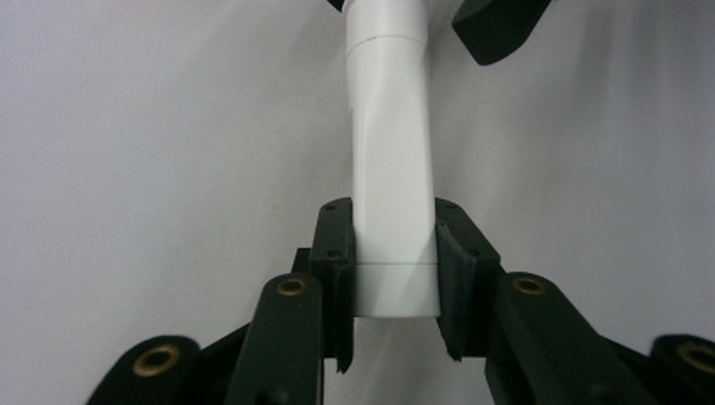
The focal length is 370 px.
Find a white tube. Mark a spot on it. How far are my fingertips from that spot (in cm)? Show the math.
Where the fingertips would meet: pixel (388, 227), depth ≈ 11.4 cm
White tube: pixel (393, 193), depth ≈ 7.8 cm
Forward = object depth − fingertip depth = 7.8 − 11.4 = -3.6 cm
Right of the fingertips ≈ -0.2 cm
Down from the fingertips ≈ -0.9 cm
Total distance = √(forward² + right² + down²) = √((-3.6)² + (-0.2)² + (-0.9)²) = 3.7 cm
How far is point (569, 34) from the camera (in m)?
0.188
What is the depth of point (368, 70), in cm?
8.5
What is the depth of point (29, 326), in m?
0.139
